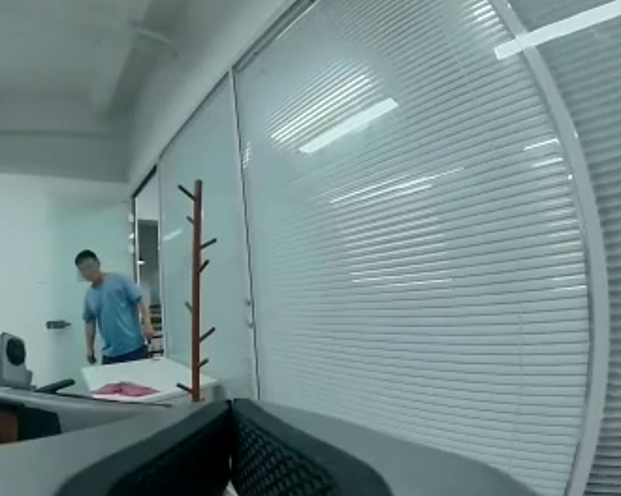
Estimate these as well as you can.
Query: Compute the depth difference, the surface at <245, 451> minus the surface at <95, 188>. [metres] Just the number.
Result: -2.75
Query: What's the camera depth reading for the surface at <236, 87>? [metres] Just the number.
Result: 1.64
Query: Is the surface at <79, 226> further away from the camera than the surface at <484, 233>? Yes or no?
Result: Yes.
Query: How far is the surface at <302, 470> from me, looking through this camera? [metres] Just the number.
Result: 0.06
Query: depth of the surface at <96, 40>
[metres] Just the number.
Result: 2.10
